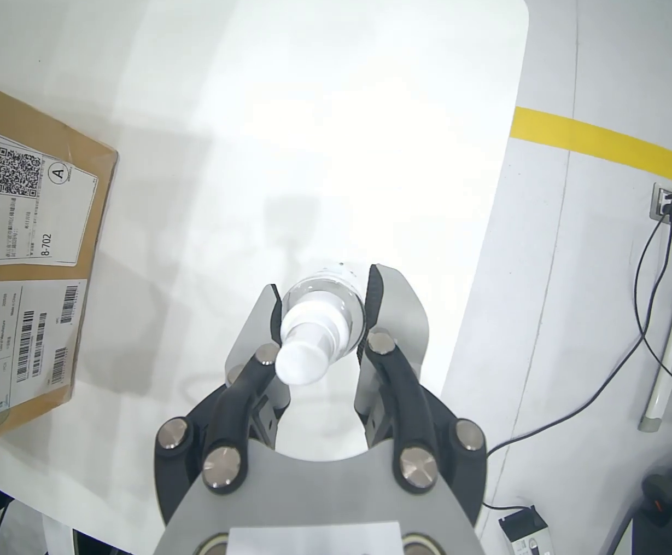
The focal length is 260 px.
Of the spot at column 221, row 241 and the spot at column 507, row 307, the one sitting further away is the spot at column 507, row 307.
The spot at column 353, row 437 sits 8.8 inches from the camera.
Comparing the spot at column 378, row 174 with the spot at column 512, row 166, the object at greater depth is the spot at column 512, row 166.
The depth of the spot at column 480, row 292 is 33.7 inches.
The real-world distance between the spot at column 221, row 241 and the spot at column 512, row 166 is approximately 37.6 inches.
